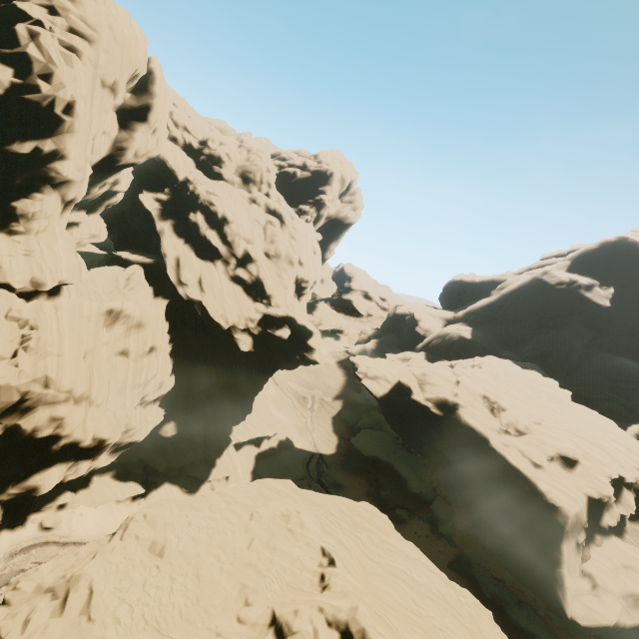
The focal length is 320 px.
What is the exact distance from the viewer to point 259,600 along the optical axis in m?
15.8

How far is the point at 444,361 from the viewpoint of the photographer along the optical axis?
61.2 metres

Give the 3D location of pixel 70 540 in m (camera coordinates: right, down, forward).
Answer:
(-19.58, 17.38, 25.11)

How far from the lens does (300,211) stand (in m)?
63.3

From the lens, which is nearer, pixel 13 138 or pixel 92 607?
pixel 92 607

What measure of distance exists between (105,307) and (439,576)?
100 feet

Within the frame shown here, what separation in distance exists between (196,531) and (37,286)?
18779mm

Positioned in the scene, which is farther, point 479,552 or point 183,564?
point 479,552

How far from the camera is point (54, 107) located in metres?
19.5

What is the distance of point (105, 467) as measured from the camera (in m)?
32.3

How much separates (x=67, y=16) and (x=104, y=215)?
27.9m

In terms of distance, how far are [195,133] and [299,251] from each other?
25.3m

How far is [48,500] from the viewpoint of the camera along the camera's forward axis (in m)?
26.2

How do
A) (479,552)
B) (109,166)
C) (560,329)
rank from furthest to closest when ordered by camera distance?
1. (560,329)
2. (479,552)
3. (109,166)

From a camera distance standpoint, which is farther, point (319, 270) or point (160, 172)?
point (319, 270)

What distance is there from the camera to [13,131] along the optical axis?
62.2 feet

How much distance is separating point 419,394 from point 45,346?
38.4 m

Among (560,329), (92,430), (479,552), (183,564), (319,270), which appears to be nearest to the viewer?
(183,564)

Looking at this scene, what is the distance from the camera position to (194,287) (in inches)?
1451

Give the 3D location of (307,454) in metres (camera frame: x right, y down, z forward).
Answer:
(-2.08, 22.51, 53.16)

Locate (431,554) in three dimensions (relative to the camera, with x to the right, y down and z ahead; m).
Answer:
(12.29, 25.73, 34.97)

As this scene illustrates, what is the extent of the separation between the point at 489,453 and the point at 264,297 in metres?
32.5

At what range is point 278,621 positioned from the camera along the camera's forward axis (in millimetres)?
14297
